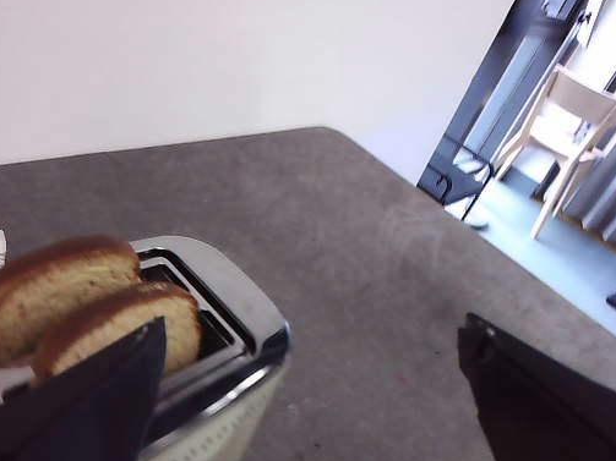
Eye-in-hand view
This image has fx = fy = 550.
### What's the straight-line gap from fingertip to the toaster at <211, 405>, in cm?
About 23.5 centimetres.

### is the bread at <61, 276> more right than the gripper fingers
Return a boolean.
False

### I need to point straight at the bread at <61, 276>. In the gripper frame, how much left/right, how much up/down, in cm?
14.9 centimetres left, then 7.4 centimetres down.

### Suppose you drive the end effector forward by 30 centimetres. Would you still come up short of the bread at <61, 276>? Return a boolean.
False

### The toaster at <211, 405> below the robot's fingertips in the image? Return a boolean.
True.

